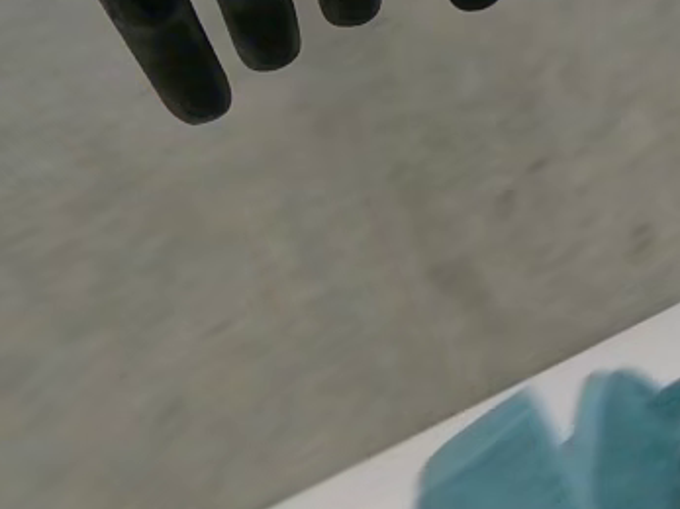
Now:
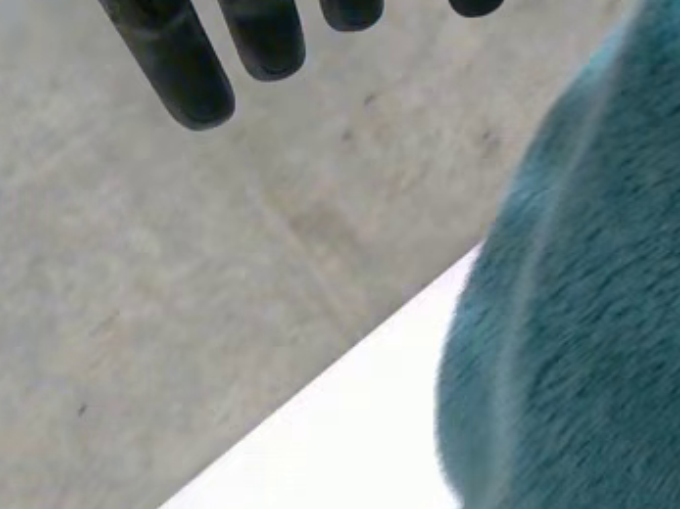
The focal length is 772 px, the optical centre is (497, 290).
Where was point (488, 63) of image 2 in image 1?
[660, 159]
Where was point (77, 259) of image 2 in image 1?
[212, 254]
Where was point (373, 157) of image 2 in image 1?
[525, 225]
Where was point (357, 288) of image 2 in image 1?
[475, 355]
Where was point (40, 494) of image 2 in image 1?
[103, 488]
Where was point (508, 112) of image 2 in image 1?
[667, 213]
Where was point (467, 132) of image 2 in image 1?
[622, 222]
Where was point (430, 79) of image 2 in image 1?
[600, 160]
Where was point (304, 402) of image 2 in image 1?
[395, 461]
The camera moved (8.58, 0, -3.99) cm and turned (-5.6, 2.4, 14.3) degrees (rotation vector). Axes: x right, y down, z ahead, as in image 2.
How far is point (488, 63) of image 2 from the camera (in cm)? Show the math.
In image 1: (660, 159)
Lens distortion: small
Corrected for the turn = (660, 159) rotated by (5.6, -2.4, -14.3) degrees = (583, 49)
Parallax in x = 583 - 488 = 95 px
Pixels from centre = 583 - 497 = 86 px
Depth = (focal length × move right - pixels from centre × move ahead) / parallax = (772 × 8.58 - 86 × (-3.99)) / 95 = (6623.76 - (-343.14)) / 95 = 6966.9 / 95 = 73.3 cm
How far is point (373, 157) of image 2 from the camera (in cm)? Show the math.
In image 1: (525, 225)
Lens distortion: small
Corrected for the turn = (525, 225) rotated by (5.6, -2.4, -14.3) degrees = (467, 148)
Parallax in x = 467 - 373 = 94 px
Pixels from centre = 467 - 497 = -30 px
Depth = (focal length × move right - pixels from centre × move ahead) / parallax = (772 × 8.58 - (-30) × (-3.99)) / 94 = (6623.76 - 119.7) / 94 = 6504.06 / 94 = 69.2 cm
